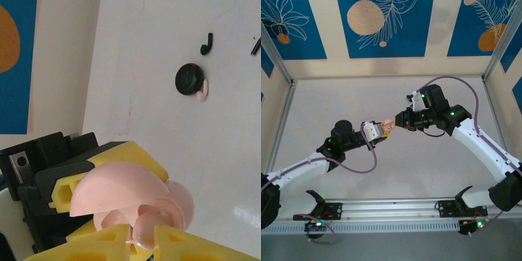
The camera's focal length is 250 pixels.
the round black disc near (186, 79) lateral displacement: 7 centimetres to the right.
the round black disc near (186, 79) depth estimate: 39 centimetres.
